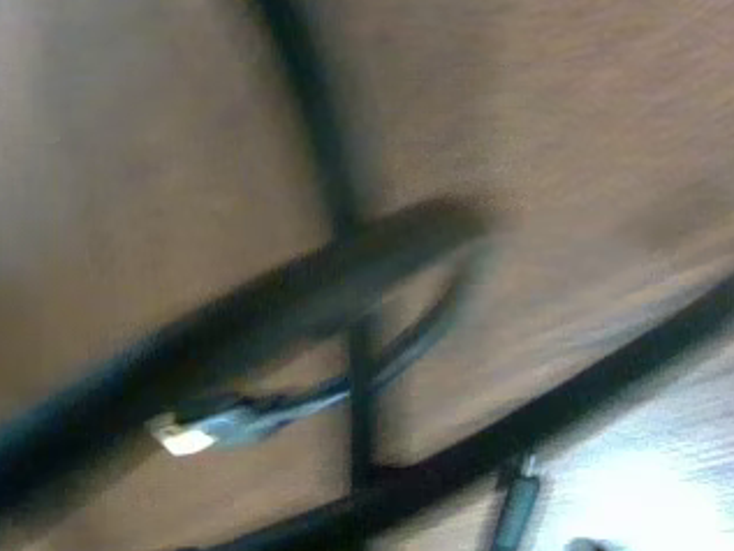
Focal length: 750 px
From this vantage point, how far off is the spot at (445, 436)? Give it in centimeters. The depth is 29.4 centimeters.
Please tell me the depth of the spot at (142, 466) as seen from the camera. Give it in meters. Looks like 0.541 meters.
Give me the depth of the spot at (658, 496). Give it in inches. The depth is 9.2 inches.
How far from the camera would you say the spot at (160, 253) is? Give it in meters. 0.385 meters.
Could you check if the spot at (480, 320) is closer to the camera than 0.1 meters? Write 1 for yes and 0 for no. 0
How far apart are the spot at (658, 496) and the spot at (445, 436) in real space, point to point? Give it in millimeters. Estimated: 86 millimeters.
